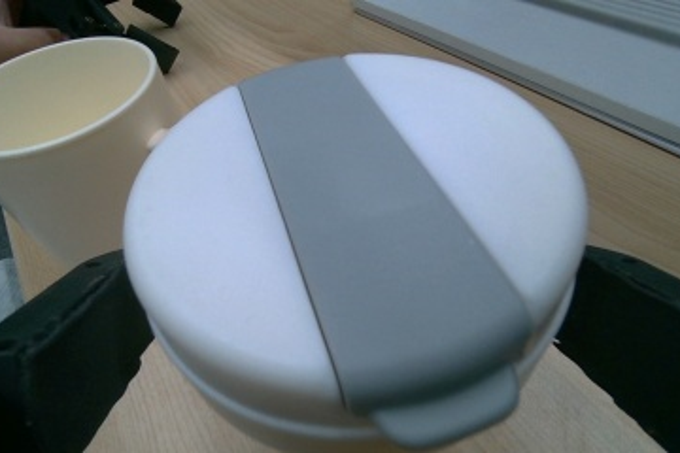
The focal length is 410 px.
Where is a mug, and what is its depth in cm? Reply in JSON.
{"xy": [57, 121], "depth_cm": 18.6}
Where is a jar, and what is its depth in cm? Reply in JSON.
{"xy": [359, 218], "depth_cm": 6.1}
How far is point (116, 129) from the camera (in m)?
0.137
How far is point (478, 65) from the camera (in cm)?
29.2
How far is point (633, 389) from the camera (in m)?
0.069
